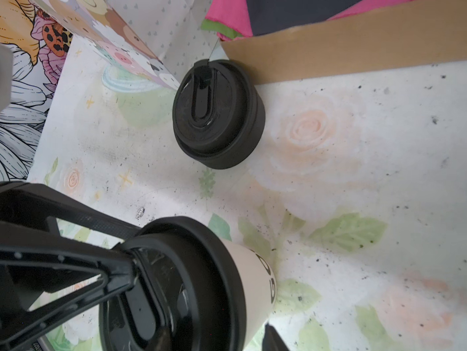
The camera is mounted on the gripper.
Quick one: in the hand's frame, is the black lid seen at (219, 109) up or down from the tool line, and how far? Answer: up 7.3 cm
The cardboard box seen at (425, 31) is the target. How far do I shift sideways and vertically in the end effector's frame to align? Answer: right 13.0 cm; up 11.8 cm
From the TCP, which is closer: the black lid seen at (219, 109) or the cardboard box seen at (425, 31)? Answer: the black lid
